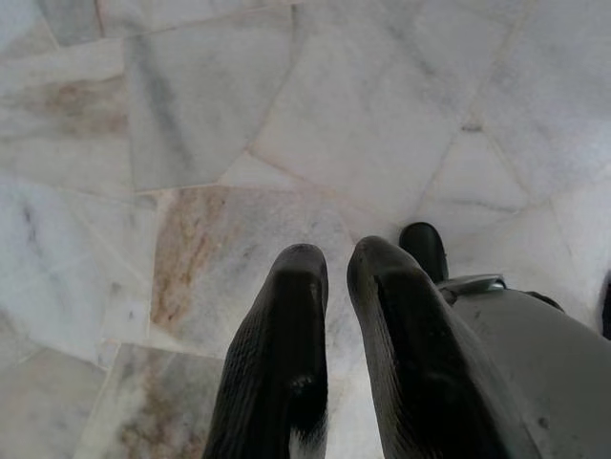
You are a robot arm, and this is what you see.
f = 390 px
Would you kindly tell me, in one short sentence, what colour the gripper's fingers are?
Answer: The gripper's fingers are black.
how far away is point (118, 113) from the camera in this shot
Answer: 78.0 centimeters
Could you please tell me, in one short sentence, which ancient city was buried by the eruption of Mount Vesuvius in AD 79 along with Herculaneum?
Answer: The city was Pompeii.
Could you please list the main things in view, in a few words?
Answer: Marble floor, two gripper fingers, smooth grey object
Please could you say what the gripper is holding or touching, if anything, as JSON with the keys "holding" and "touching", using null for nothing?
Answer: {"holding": null, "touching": null}
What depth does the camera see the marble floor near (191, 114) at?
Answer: 74.5 centimeters
